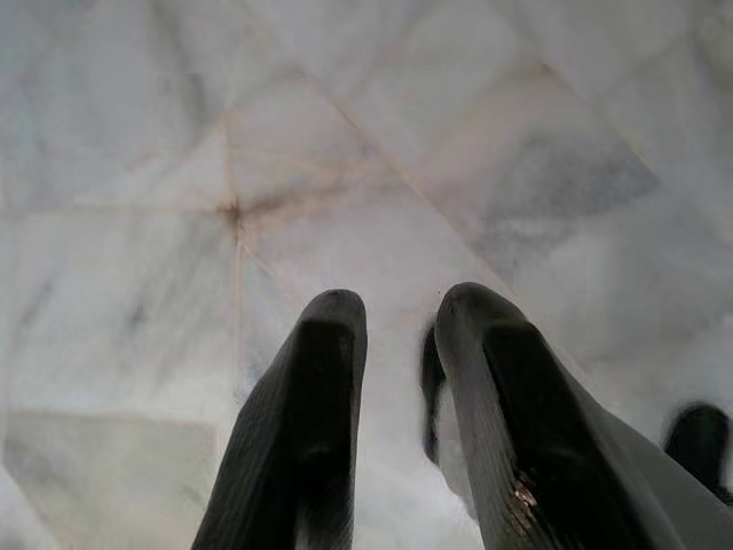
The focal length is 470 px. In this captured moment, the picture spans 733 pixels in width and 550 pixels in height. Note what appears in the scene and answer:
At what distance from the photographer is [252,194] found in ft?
2.29

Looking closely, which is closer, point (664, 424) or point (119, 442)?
point (664, 424)

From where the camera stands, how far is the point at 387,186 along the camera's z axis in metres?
0.67

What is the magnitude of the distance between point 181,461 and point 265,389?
72.8 cm

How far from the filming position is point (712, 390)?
0.61 m

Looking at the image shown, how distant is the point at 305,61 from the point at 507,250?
0.41 meters

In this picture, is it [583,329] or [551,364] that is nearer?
[551,364]

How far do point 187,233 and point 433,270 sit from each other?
37.5 centimetres

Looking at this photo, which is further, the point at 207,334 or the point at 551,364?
the point at 207,334

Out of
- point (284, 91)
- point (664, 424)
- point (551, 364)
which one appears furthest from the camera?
point (284, 91)

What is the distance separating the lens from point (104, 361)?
0.72 m

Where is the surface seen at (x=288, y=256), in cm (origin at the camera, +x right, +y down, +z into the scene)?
(-12.0, -2.9, 68.5)

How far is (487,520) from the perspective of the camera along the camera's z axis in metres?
0.08

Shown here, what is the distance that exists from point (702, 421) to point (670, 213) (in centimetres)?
27.4

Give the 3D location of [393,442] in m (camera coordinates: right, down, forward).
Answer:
(0.031, 0.230, 0.646)

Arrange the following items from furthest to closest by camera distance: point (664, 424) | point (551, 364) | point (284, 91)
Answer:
point (284, 91) → point (664, 424) → point (551, 364)

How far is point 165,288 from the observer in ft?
2.33

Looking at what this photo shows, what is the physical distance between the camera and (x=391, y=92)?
679 mm

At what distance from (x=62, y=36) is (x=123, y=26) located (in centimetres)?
11.7

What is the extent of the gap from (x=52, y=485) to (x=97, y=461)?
0.281 ft

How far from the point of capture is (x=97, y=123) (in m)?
0.80

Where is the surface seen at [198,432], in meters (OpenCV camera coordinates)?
(-0.255, 0.232, 0.693)

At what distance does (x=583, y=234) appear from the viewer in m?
0.64
